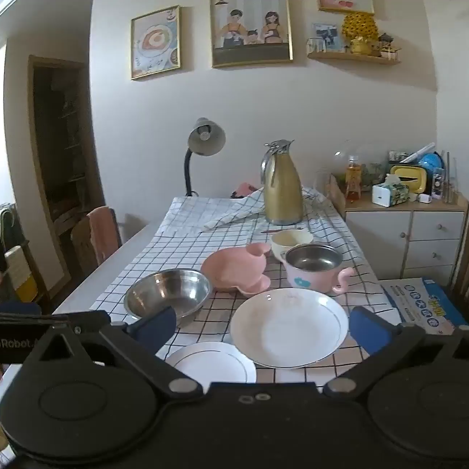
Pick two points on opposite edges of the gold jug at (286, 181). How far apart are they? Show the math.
Real size ~ 12.6 cm
Endpoints: (264, 184), (299, 180)
Apparent size = sqrt((299 - 264)**2 + (184 - 180)**2) = 35 px
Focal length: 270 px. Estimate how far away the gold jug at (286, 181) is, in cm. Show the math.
Distance = focal length * real size / apparent size = 270 * 12.6 / 35 = 97.2 cm
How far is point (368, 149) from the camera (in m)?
1.18
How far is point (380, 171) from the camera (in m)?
1.17
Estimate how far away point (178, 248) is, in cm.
83.7
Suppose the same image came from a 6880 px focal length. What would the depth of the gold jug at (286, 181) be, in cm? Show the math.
Distance = focal length * real size / apparent size = 6880 * 12.6 / 35 = 2476.8 cm
